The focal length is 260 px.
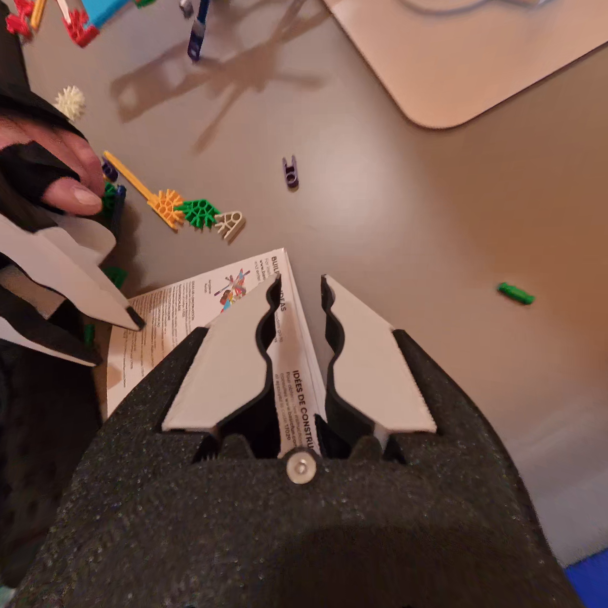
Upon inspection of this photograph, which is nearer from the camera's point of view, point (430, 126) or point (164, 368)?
point (164, 368)

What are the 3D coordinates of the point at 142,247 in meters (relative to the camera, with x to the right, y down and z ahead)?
(-0.140, -0.049, 0.221)

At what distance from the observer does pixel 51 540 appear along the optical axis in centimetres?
4.7

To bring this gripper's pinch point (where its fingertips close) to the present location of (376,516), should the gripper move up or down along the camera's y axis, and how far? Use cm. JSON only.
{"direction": "down", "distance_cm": 5.2}

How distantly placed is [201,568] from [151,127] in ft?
1.03

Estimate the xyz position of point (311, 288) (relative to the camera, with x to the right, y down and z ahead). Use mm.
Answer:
(5, -11, 181)

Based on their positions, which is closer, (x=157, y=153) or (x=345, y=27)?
(x=345, y=27)

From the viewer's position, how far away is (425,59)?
183 millimetres

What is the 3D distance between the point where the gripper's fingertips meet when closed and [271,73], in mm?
194

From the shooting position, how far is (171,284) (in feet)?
0.64

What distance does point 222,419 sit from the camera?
6.4cm

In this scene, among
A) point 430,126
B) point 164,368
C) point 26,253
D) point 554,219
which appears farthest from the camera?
point 430,126

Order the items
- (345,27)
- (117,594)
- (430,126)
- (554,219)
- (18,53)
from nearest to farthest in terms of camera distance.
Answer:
(117,594) < (554,219) < (430,126) < (345,27) < (18,53)

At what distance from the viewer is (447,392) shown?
7.1 centimetres

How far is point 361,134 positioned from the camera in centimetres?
18.9

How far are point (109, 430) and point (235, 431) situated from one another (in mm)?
30

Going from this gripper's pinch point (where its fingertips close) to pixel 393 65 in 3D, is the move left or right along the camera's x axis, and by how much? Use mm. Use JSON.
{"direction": "right", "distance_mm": 65}

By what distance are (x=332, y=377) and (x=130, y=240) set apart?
0.23m

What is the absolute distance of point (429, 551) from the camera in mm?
41

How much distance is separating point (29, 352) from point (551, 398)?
36.5cm

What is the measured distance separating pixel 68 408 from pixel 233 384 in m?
0.21

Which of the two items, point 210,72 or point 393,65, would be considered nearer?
point 393,65

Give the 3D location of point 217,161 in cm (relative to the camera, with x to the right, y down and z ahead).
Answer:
(-7.3, -12.1, 21.6)

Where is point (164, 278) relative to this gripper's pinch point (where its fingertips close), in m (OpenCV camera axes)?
(-0.115, -0.006, 0.058)

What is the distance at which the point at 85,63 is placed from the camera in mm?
273

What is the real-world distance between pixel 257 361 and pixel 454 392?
0.06 meters

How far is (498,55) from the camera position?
17.1 centimetres
